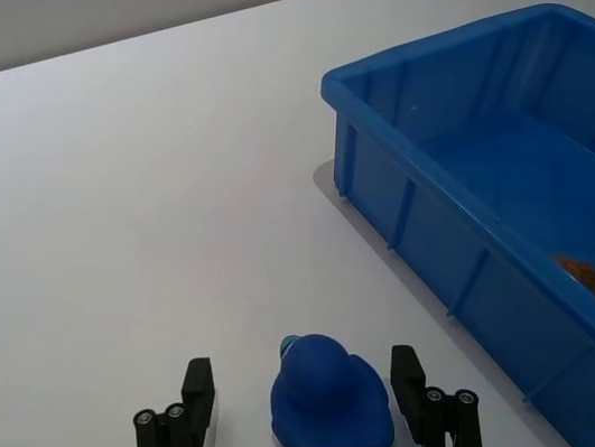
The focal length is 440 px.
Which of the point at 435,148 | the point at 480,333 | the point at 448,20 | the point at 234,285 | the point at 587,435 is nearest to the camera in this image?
the point at 587,435

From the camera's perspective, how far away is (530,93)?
0.990ft

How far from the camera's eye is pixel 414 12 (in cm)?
43.5

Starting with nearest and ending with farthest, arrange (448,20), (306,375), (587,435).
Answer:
(306,375), (587,435), (448,20)

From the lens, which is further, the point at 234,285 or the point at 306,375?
the point at 234,285

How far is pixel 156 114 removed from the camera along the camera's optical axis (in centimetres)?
31.6

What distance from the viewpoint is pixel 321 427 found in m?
0.149

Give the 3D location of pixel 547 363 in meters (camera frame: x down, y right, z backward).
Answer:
(0.052, 0.092, -0.166)

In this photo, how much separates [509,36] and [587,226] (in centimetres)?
11.9

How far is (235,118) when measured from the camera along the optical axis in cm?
31.6

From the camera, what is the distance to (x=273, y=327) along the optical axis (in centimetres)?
20.9

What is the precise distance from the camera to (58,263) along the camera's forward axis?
0.227 metres

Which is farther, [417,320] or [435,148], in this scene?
[435,148]

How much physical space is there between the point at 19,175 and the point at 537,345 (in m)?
0.293

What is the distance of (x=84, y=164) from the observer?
0.914ft

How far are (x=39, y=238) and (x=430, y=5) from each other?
0.416 metres

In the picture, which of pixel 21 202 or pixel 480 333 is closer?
pixel 480 333

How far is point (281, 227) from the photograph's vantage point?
0.815 ft

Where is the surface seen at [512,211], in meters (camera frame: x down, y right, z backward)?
(-0.007, 0.120, -0.251)

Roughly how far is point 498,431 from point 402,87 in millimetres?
171

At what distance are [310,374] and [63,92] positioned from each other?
30.3 cm

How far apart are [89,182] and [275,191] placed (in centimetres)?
11.6

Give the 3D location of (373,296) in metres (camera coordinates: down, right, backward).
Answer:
(0.036, 0.038, -0.221)
